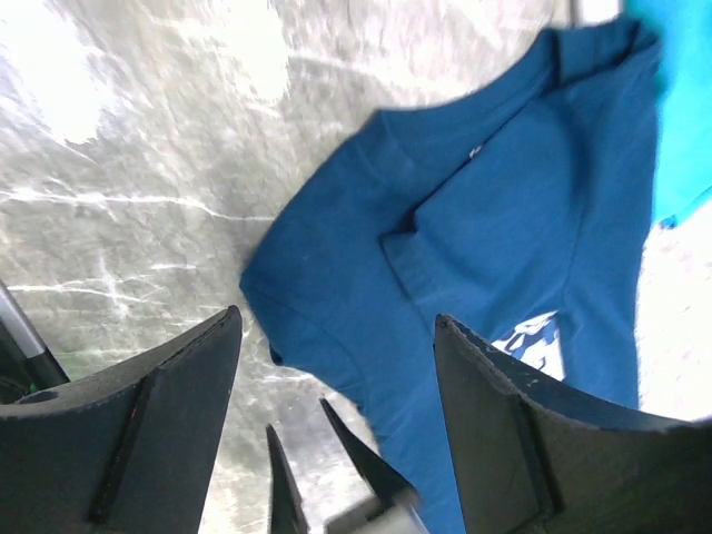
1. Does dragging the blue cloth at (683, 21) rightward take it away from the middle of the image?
yes
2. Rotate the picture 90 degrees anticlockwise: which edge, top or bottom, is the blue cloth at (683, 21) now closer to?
top
